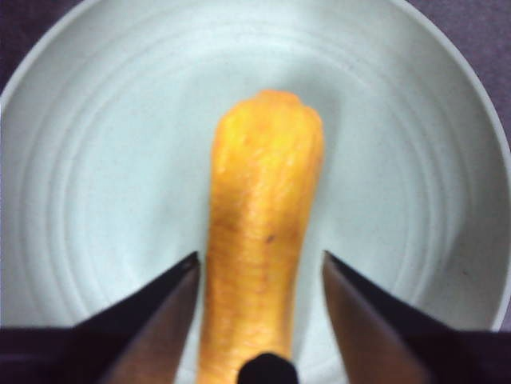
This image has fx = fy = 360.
distance from fingertips to the yellow-orange corn @ (x=263, y=217)? Tell me briefly.
=> The yellow-orange corn @ (x=263, y=217) is 2.2 centimeters away.
Do I correct left or right to get aligned with the pale green plate @ (x=104, y=160)? Tell me briefly.
=> The answer is left.
From the wrist camera's point of view, how high or low is the pale green plate @ (x=104, y=160) relative to the gripper's aim? Tell me briefly.
=> Should be 2.9 centimeters up.
